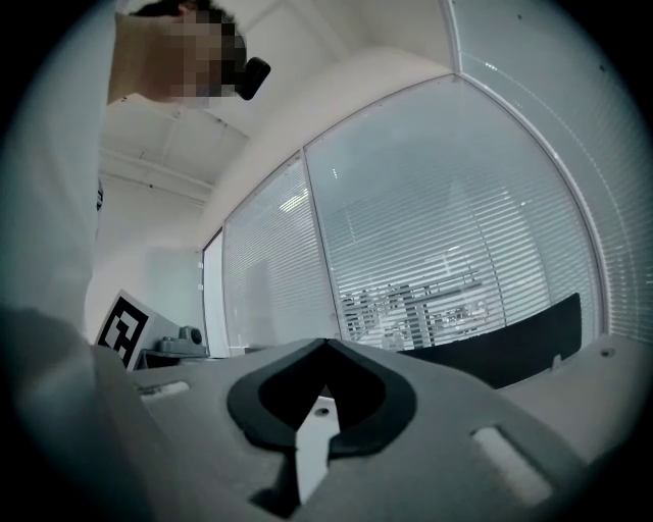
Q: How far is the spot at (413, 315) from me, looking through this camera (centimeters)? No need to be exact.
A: 51 cm
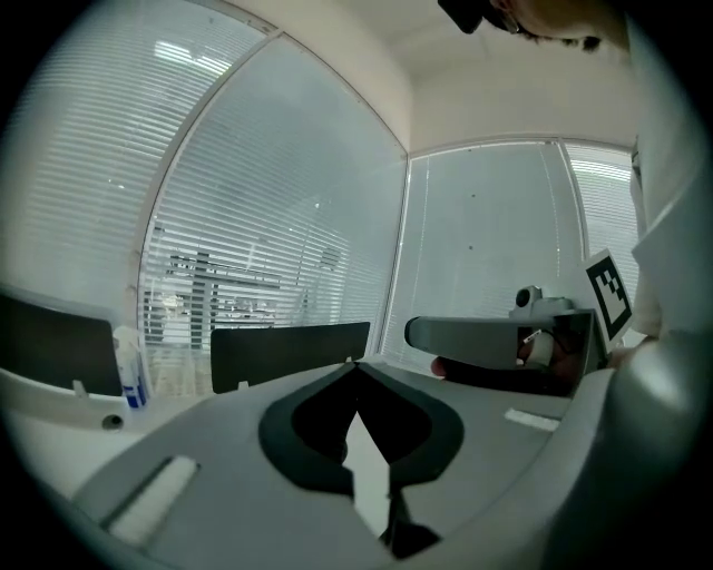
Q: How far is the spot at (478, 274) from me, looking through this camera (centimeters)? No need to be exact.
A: 81 cm
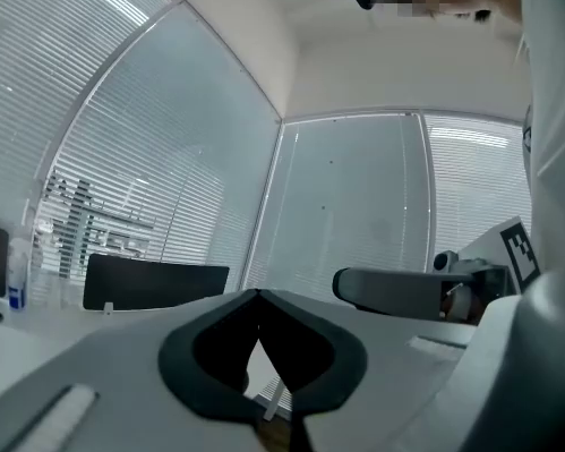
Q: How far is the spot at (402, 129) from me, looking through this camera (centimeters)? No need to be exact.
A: 98 cm
